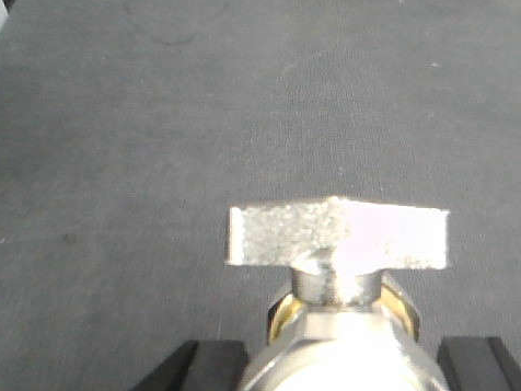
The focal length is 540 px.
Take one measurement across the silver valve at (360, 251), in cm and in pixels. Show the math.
True size ≈ 4.6 cm
Edge pixels: (227, 246), (445, 255)
Size in the image = √((445 - 227)² + (255 - 246)²) = 218 px
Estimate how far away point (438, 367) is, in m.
0.10
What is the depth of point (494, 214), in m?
0.43
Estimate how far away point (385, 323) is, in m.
0.10
